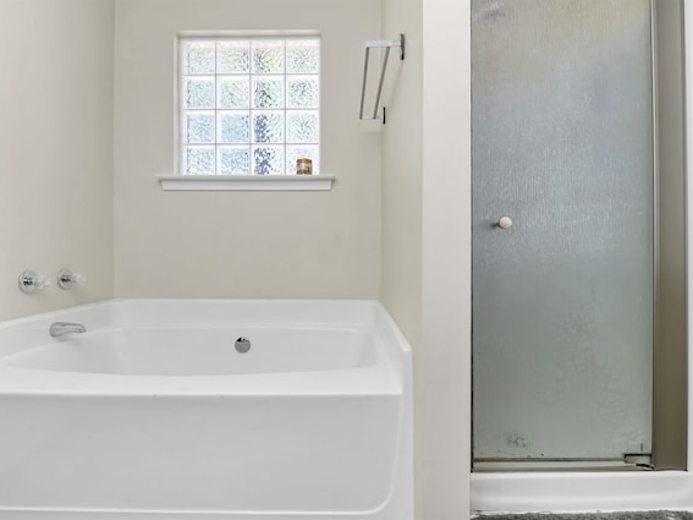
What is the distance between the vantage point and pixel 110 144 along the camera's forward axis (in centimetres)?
190

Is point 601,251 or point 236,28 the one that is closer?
point 601,251

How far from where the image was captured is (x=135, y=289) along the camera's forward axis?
1941mm

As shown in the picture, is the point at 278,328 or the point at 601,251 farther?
the point at 278,328

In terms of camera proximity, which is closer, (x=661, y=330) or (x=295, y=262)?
(x=661, y=330)

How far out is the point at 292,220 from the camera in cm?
195

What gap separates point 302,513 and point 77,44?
1907 mm

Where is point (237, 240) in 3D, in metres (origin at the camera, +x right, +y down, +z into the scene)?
(-0.53, -0.09, 1.95)

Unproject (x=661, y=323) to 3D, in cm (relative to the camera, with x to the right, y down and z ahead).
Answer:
(99, 20, 130)

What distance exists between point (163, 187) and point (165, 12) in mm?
834

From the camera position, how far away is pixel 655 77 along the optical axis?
1310 mm

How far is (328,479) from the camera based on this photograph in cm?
94

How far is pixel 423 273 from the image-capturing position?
0.92 m

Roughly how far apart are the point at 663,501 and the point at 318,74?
2.15 meters

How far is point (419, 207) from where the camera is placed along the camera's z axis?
949 millimetres

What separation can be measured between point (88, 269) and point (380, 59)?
63.1 inches

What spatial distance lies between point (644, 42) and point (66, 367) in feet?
7.39

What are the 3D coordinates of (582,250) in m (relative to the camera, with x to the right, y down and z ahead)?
(0.76, -0.03, 1.32)

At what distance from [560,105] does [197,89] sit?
167cm

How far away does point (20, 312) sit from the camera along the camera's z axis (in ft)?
4.40

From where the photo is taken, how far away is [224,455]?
0.92 metres
